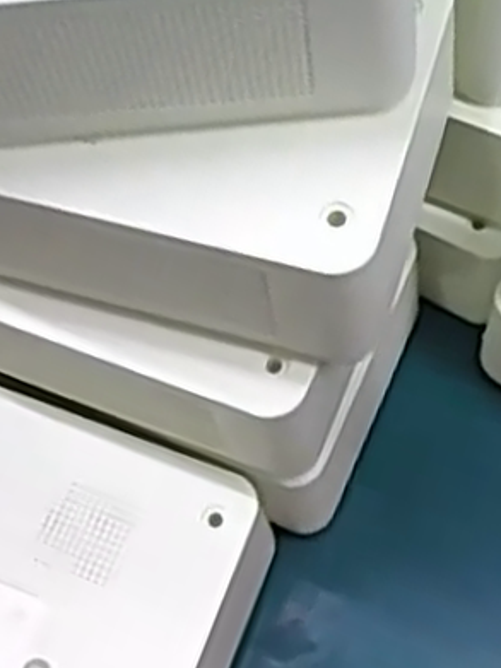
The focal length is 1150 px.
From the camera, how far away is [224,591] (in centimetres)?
36.1

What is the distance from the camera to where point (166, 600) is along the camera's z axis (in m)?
0.36

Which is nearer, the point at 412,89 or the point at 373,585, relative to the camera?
the point at 412,89

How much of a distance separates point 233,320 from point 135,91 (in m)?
0.07

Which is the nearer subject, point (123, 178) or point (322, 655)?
point (123, 178)

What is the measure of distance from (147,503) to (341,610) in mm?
85

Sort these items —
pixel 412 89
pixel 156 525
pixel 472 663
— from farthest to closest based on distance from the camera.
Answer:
pixel 472 663
pixel 156 525
pixel 412 89

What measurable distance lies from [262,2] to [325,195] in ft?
0.17

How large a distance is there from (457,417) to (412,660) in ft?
0.28

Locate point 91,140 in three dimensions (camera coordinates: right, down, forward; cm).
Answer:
(-4.1, -5.0, 29.4)

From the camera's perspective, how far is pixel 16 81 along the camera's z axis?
276mm

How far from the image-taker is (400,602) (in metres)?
0.42

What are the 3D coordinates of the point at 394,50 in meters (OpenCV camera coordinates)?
(0.035, -0.070, 0.276)

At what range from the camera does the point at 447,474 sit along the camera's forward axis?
0.43 meters

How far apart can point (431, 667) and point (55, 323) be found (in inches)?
7.12

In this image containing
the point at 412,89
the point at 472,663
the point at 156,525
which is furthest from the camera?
the point at 472,663

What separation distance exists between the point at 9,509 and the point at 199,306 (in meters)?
0.11

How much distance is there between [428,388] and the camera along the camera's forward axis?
0.43m

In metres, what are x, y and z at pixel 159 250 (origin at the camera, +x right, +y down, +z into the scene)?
(-0.024, -0.023, 0.307)

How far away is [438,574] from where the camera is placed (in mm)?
420

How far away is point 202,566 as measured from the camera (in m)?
0.36

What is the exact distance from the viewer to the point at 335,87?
0.917 ft
